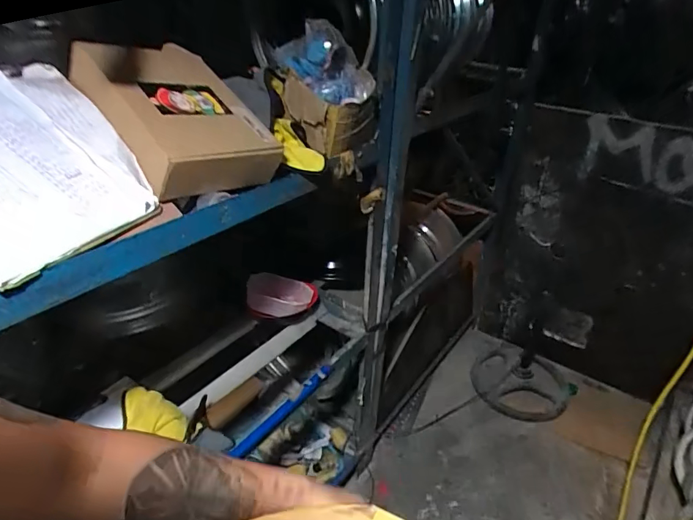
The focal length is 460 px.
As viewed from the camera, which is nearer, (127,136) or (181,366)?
(127,136)

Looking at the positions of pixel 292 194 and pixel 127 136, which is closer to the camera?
pixel 127 136

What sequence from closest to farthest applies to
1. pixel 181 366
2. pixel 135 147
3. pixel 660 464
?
pixel 135 147 < pixel 181 366 < pixel 660 464

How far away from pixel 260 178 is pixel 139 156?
185 millimetres

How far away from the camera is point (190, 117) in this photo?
2.252 ft

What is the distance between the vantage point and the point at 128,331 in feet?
4.361

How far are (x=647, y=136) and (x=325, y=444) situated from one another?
5.148 ft

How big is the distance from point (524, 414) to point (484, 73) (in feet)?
4.802

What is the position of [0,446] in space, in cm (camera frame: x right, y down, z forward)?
(-23.8, 12.9, 31.4)

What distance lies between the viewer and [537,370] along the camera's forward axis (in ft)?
7.624

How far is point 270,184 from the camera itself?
30.17 inches

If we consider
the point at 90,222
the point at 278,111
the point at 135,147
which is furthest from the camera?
the point at 278,111

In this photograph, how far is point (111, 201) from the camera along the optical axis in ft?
1.986

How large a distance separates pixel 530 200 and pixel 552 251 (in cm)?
25.3

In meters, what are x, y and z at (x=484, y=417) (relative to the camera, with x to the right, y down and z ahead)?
(0.597, 0.681, 1.972)

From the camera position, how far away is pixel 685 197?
1633 millimetres

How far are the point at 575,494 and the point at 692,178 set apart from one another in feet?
3.912

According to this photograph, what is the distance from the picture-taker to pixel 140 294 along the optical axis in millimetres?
1302

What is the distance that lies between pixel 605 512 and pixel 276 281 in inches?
55.12

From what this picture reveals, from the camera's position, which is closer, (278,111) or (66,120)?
(66,120)

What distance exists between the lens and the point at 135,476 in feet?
1.380

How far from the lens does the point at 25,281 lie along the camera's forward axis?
0.477 m

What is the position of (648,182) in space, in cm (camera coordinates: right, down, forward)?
(111.3, -28.7, 168.0)
